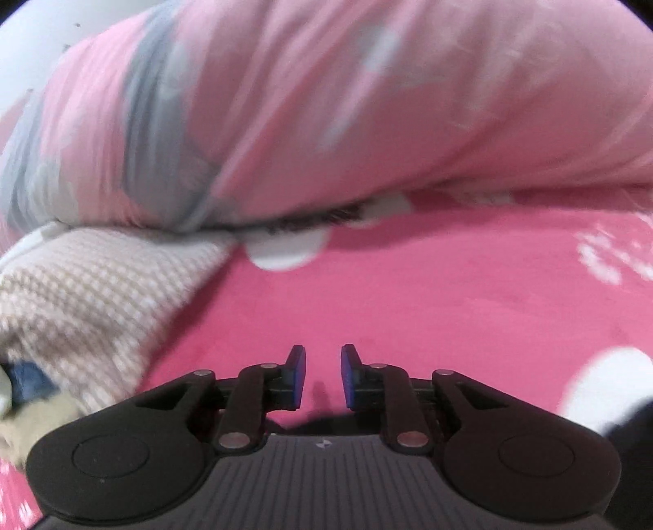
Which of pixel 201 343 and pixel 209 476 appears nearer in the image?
pixel 209 476

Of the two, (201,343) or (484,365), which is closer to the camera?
(484,365)

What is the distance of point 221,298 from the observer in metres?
0.300

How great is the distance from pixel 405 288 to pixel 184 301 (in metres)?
0.196

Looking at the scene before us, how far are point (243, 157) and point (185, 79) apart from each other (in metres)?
0.082

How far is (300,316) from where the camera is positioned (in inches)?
9.89

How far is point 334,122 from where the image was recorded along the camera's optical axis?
193 mm

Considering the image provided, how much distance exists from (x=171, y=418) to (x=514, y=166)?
289mm

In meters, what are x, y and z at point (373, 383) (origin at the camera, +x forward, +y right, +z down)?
(0.098, 0.016, 0.035)

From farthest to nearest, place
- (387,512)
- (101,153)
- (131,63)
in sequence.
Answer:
(101,153) > (131,63) > (387,512)

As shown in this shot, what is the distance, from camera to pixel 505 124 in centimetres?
17.7

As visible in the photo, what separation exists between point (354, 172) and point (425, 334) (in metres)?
0.139

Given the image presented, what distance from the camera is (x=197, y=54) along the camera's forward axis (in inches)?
6.38

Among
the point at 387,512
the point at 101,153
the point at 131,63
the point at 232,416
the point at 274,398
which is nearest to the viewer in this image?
the point at 387,512

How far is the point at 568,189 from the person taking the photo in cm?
22.8

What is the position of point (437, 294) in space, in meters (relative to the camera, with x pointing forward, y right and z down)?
(0.222, 0.084, 0.011)

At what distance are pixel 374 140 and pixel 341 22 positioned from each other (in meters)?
0.090

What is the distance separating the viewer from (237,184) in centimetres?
25.6

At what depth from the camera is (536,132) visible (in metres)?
0.176

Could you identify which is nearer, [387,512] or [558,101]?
[387,512]

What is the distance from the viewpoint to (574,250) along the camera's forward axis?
0.198 metres

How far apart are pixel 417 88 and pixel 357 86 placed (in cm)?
3.9

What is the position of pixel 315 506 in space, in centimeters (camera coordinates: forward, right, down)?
(4.0, -0.2, 3.7)
